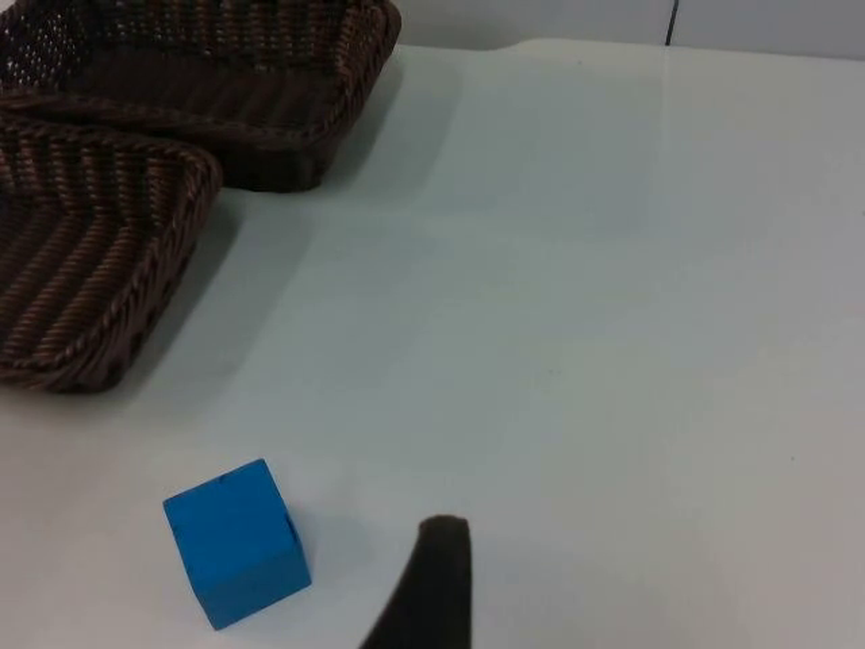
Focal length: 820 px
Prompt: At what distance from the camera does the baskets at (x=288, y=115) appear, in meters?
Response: 0.626 m

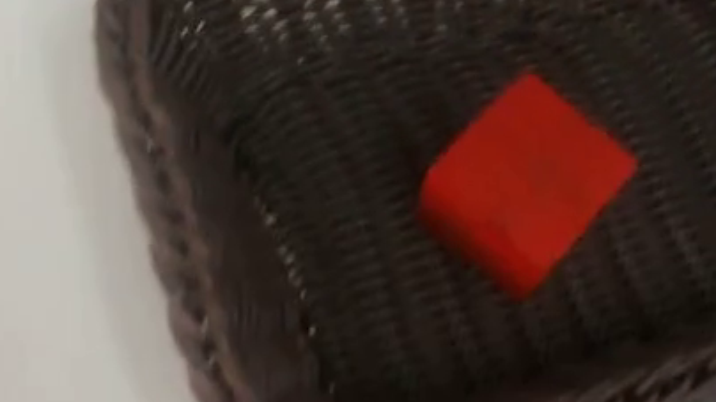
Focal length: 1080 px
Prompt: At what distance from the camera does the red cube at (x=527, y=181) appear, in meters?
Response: 0.339 m

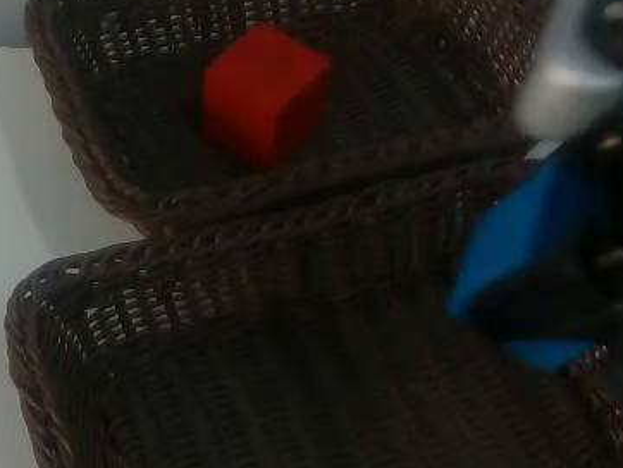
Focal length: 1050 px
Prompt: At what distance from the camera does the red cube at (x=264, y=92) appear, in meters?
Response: 0.556 m

